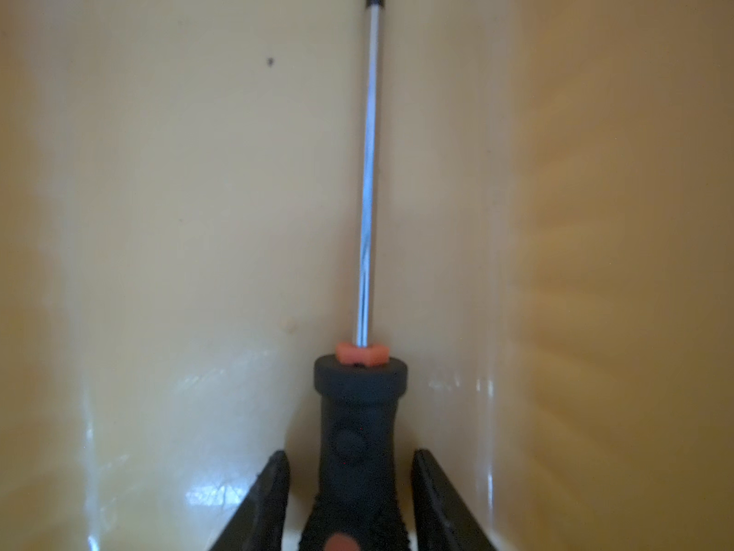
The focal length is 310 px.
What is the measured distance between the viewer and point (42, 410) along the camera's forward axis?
0.272 ft

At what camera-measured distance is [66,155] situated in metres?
0.087

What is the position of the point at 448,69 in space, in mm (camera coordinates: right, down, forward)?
(24, -57, 95)

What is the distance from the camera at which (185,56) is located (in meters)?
0.089

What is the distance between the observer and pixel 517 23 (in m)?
0.094

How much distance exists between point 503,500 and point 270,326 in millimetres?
91

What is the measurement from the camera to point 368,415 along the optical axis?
0.081 meters

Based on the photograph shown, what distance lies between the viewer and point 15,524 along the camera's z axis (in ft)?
0.250

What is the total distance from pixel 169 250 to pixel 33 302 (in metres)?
0.038

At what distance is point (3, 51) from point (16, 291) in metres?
0.061

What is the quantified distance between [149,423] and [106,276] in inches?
1.76

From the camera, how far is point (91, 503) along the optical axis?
91mm

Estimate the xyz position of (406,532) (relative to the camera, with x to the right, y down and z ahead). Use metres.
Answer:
(0.011, 0.066, 0.083)

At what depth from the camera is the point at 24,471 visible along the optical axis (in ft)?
0.257
